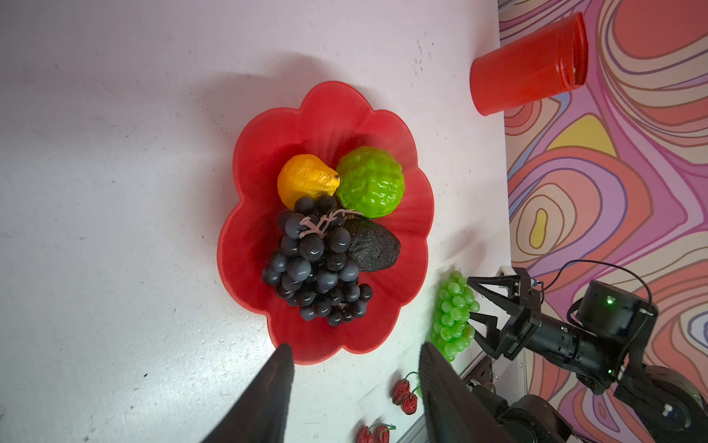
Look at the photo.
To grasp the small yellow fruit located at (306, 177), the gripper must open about five centimetres.
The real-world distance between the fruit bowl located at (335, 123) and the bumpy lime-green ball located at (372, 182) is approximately seven centimetres.
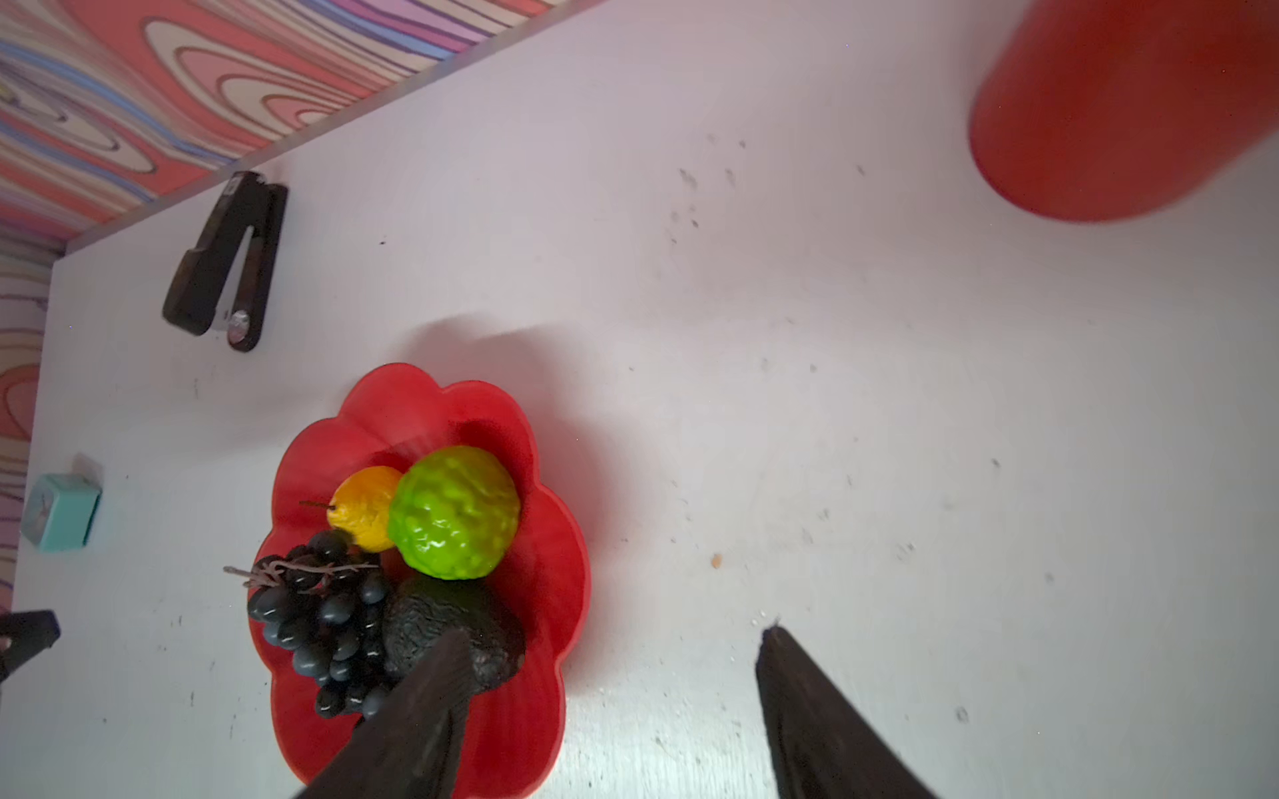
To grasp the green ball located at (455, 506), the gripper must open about seven centimetres.
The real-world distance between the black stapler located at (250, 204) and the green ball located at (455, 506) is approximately thirty-seven centimetres.
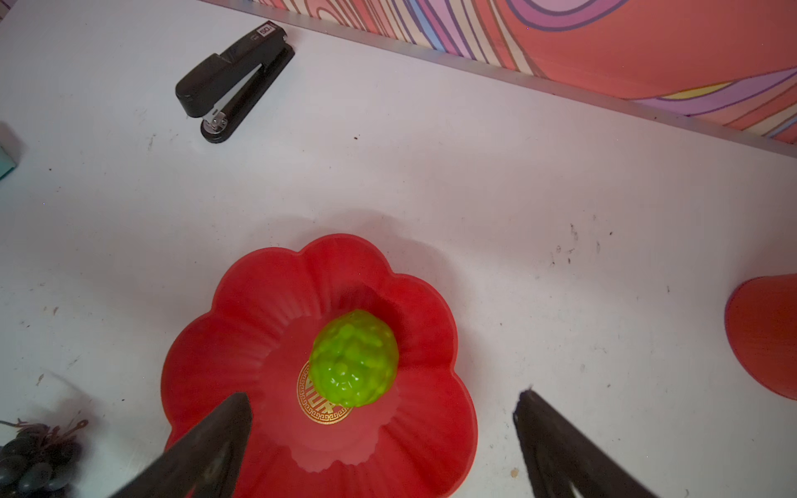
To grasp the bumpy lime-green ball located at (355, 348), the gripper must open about seven centimetres.
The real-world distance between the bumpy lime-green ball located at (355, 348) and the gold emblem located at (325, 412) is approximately ten centimetres.
